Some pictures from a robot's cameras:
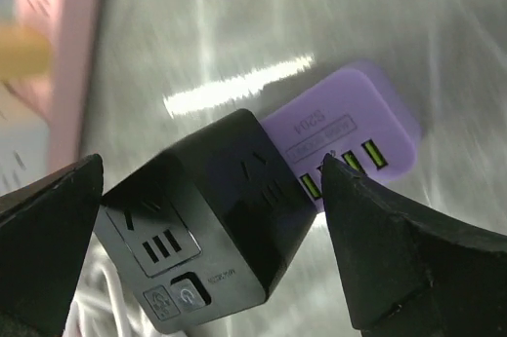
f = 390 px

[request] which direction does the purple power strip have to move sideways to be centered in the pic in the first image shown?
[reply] left
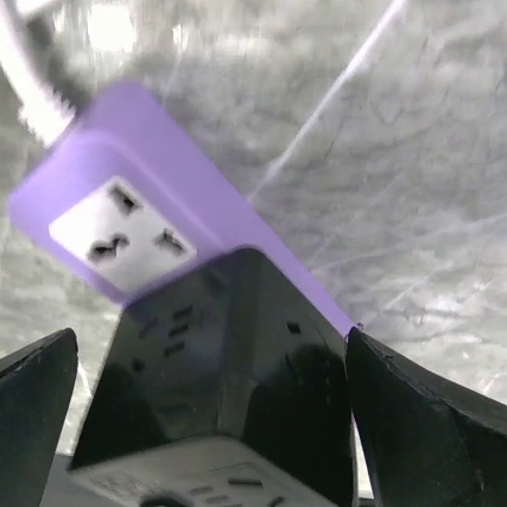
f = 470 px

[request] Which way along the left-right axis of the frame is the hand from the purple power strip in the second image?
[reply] right
